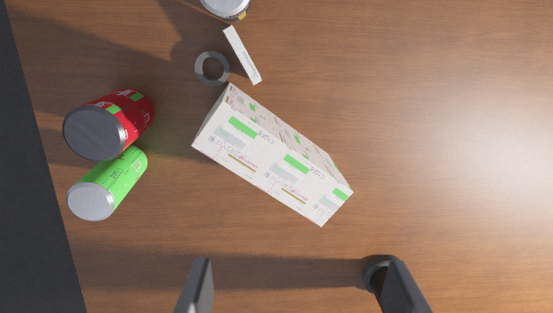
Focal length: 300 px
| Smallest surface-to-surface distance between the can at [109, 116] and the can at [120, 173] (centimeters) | 2.1 |
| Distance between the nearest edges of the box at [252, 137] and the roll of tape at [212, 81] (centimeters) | 0.6 |
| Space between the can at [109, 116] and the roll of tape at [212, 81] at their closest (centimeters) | 8.1 |
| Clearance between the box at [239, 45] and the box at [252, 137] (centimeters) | 2.2 |
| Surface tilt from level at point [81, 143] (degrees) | 0 |
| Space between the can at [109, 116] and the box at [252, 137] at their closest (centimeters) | 7.5 |
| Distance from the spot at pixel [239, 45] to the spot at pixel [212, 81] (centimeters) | 6.8 |
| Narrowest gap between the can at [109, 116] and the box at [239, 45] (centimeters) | 14.5 |
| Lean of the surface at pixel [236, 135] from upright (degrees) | 90 |
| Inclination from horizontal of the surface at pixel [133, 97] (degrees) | 90 |
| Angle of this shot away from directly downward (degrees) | 23 |
